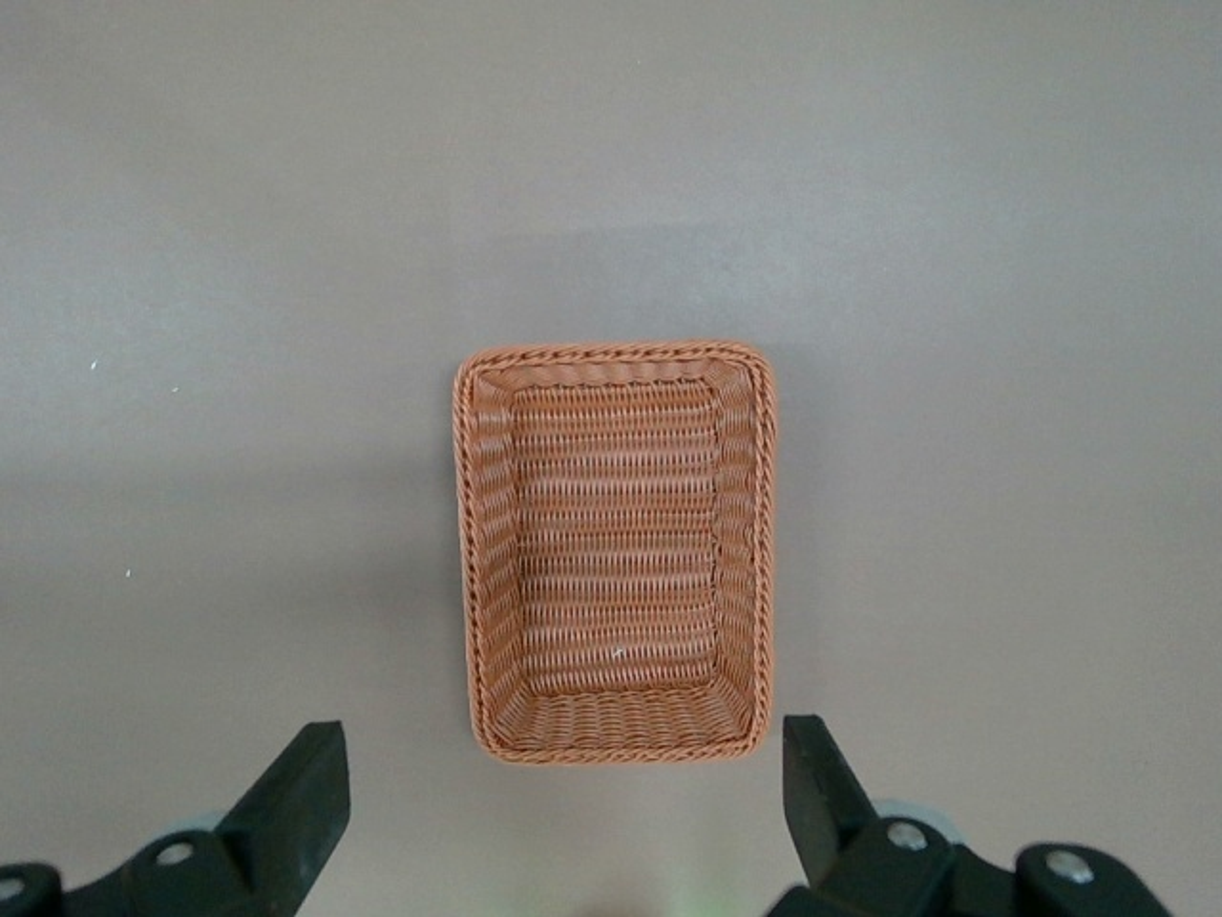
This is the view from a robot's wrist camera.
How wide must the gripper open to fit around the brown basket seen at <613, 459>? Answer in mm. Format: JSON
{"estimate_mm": 239}
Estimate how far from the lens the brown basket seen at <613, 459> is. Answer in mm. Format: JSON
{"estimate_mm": 616}
